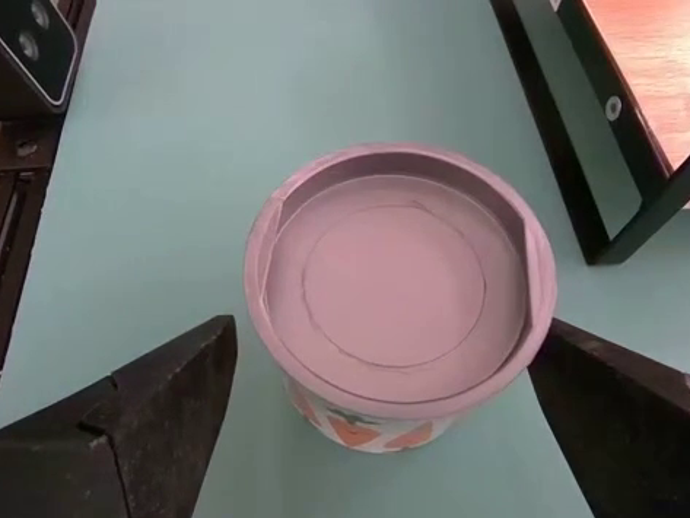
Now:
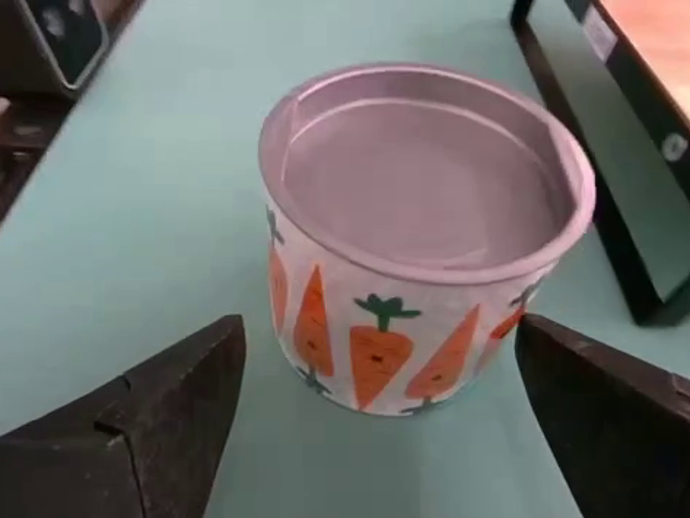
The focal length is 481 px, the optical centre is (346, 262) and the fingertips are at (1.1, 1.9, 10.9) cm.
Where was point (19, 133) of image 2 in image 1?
[20, 155]
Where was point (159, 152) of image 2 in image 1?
[152, 153]
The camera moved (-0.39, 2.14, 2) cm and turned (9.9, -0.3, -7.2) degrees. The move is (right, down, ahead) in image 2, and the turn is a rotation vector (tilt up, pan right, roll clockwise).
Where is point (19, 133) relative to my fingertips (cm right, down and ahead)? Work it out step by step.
Same point in image 1: (20, 155)
Lens distortion: small
Without the rotation = (20, 155) rotated by (-9.9, 0.3, 7.2) degrees = (44, 202)
Shift in y = 202 - 133 = 69 px
Pixels from centre = 202 - 262 = -60 px
Depth = (focal length * move down - pixels from centre * move ahead) / shift = (481 * 2.14 - (-60) * 2) / 69 = (1029.34 - (-120)) / 69 = 1149.34 / 69 = 16.7 cm
Right of the camera = (x - centre x) * depth / focal length = (19 - 346) * 16.7 / 481 = -11.4 cm
Down from the camera = (y - centre y) * depth / focal length = (133 - 262) * 16.7 / 481 = -4.5 cm
Offset = (right, down, depth) - fingertips = (-11.4, -4.5, 16.7) - (1.1, 1.9, 10.9) = (-12.5, -6.4, 5.8) cm
Would closing now pinch that exact spot? no
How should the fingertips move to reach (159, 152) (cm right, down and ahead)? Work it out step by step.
Same point in image 1: (152, 153)
Lens distortion: small
Without the rotation = (152, 153) rotated by (-9.9, 0.3, 7.2) degrees = (170, 215)
Shift in y = 215 - 152 = 63 px
Pixels from centre = 215 - 262 = -47 px
Depth = (focal length * move down - pixels from centre * move ahead) / shift = (481 * 2.14 - (-47) * 2) / 63 = (1029.34 - (-94)) / 63 = 1123.34 / 63 = 17.8 cm
Right of the camera = (x - centre x) * depth / focal length = (159 - 346) * 17.8 / 481 = -6.9 cm
Down from the camera = (y - centre y) * depth / focal length = (152 - 262) * 17.8 / 481 = -4.1 cm
Offset = (right, down, depth) - fingertips = (-6.9, -4.1, 17.8) - (1.1, 1.9, 10.9) = (-8.0, -6.0, 6.9) cm
Would closing now pinch that exact spot? no
